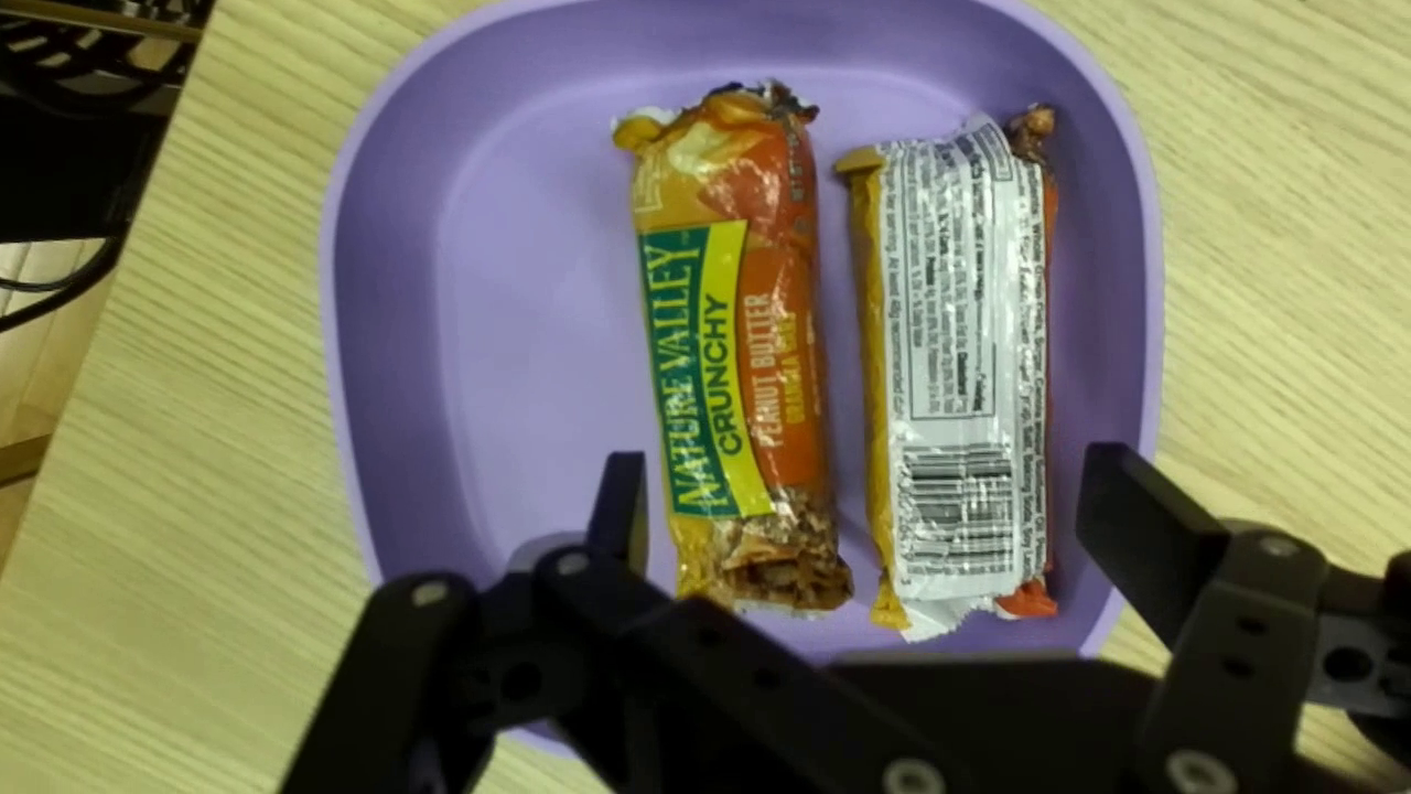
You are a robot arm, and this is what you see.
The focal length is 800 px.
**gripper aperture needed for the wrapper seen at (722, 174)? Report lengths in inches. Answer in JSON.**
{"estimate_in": 1.5}

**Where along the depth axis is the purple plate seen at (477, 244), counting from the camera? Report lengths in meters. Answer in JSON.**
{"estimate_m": 0.207}

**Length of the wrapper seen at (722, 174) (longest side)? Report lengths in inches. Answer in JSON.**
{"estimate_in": 4.6}

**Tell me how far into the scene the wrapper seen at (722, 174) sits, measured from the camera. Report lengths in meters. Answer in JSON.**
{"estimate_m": 0.170}

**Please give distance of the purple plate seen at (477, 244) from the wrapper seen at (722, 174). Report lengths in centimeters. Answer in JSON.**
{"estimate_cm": 7.3}

